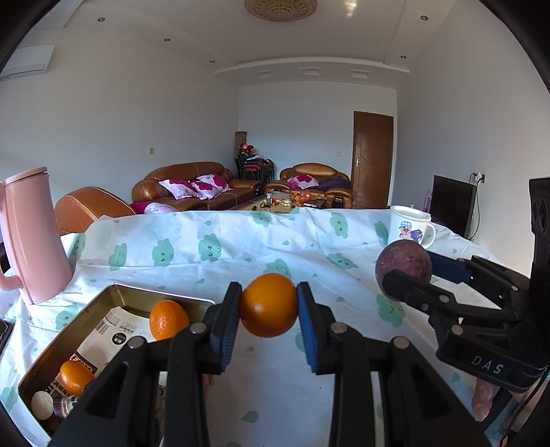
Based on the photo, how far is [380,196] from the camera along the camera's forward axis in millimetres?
4011

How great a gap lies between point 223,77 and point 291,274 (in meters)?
4.727

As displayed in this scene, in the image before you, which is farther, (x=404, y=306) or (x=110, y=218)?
(x=110, y=218)

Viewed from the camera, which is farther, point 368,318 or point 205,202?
point 205,202

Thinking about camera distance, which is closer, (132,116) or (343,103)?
(132,116)

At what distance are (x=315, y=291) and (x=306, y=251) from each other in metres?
0.129

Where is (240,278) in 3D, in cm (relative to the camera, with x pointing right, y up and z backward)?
(-4.4, -6.6, -31.5)

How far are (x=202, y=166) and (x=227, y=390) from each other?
3471 mm

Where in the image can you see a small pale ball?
(42, 405)

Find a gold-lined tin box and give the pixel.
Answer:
[68, 330]

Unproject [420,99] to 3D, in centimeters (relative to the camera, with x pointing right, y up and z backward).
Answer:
(225.8, 202.3, -202.5)

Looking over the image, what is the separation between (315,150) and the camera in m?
4.114

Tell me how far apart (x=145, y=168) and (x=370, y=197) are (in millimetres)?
4202

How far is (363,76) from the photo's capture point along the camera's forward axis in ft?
9.642

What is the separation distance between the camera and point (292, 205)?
2132 mm

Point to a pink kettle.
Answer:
(30,237)

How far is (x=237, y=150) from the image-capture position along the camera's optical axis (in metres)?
4.428

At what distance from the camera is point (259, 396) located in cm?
14.0

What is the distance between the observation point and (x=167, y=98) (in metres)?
2.390

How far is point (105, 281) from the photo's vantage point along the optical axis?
0.259m
